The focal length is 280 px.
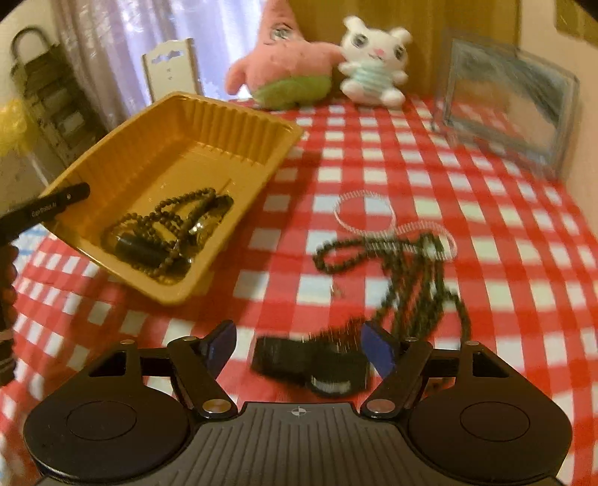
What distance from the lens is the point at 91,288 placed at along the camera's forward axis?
0.257 m

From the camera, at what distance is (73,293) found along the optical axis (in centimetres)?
25.6

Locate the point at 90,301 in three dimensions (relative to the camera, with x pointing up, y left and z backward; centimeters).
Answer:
(-4.8, 23.2, -24.6)

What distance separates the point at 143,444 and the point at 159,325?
207 millimetres

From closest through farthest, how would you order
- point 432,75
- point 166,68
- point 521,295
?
point 521,295
point 432,75
point 166,68

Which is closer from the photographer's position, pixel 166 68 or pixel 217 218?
pixel 217 218

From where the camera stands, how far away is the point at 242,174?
350mm

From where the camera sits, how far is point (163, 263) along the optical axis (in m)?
0.229

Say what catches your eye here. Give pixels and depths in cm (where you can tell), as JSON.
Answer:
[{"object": "long dark bead necklace", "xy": [419, 284]}, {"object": "white pearl strand", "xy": [374, 221]}, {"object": "black watch", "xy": [314, 365], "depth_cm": 16.5}, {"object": "tray", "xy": [179, 150], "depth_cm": 36.0}]

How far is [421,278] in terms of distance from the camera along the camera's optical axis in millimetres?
221

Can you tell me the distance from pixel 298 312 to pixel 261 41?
49.4 cm

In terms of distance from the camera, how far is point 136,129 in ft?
0.960

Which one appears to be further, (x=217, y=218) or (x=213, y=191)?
(x=213, y=191)

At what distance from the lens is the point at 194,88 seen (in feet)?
4.099

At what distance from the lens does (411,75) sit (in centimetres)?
46.2

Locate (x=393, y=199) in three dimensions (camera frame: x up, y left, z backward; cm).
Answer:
(6.5, -10.3, -28.9)

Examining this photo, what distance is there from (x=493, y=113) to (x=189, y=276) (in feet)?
1.438

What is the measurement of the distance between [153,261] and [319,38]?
524 mm
